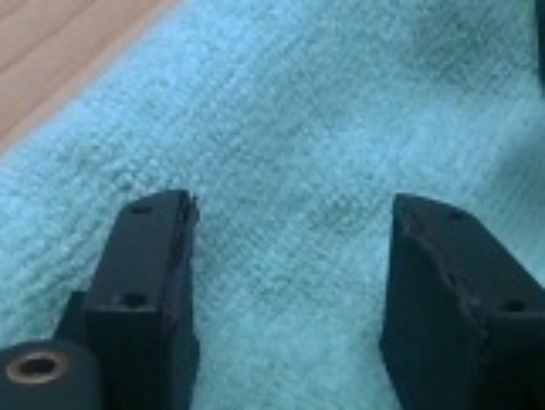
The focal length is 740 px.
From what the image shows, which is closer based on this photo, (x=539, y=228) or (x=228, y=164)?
(x=228, y=164)

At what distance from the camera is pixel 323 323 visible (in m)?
0.11

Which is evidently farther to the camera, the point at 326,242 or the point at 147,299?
the point at 326,242

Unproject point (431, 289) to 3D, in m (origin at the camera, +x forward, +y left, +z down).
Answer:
(0.086, -0.019, 0.010)

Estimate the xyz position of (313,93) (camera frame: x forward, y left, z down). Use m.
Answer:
(0.121, -0.006, -0.018)

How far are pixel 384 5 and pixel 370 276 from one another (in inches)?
1.98

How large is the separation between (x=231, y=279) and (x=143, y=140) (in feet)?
0.08

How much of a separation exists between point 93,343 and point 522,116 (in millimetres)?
100

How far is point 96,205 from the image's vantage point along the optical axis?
0.10 metres

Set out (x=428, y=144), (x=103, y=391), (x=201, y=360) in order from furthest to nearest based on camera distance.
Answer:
(x=428, y=144), (x=201, y=360), (x=103, y=391)

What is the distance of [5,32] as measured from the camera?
15.1 centimetres

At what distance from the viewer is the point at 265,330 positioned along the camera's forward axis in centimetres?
10.3

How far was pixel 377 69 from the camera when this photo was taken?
129mm

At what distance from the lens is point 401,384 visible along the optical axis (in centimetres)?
9.5

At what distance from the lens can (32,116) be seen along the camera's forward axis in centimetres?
13.9

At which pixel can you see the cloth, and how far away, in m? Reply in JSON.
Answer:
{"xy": [340, 252], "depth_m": 0.113}

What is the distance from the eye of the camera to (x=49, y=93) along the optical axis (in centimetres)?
14.3

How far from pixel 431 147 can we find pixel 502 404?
0.06m
